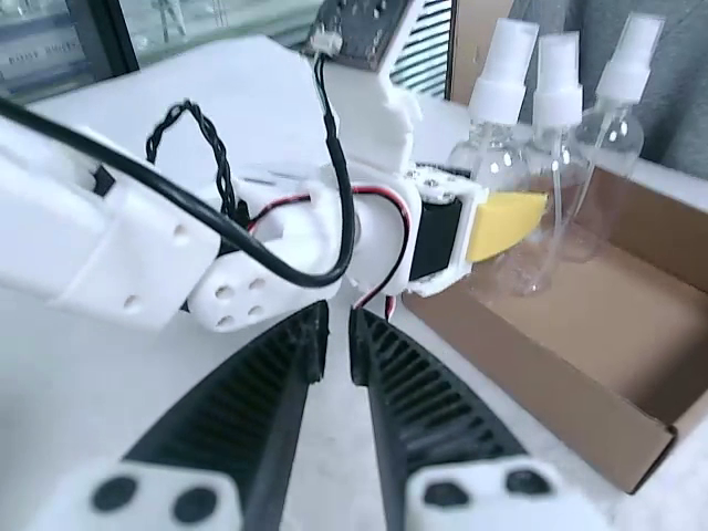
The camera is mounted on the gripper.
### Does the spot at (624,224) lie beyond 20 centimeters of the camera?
Yes.

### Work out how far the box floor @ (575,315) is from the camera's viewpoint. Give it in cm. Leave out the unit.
30.7

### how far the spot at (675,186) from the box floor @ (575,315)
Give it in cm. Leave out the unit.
15.4

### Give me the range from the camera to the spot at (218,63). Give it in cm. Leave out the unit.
63.6

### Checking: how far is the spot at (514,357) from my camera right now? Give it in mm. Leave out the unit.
235

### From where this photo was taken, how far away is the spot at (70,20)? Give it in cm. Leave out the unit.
59.0

